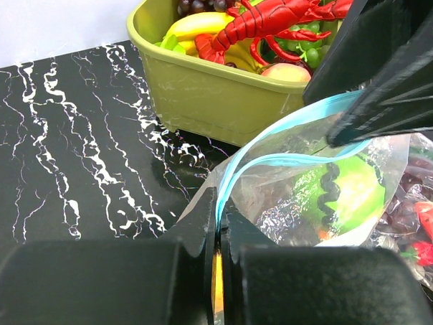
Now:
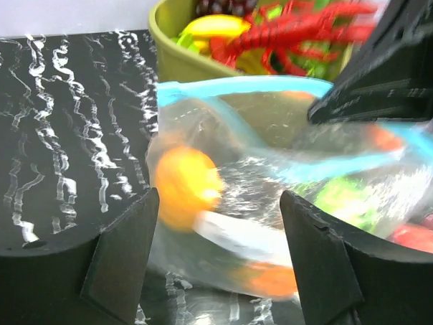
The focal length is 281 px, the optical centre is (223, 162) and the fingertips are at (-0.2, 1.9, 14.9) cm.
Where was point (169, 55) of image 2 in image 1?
[155, 60]
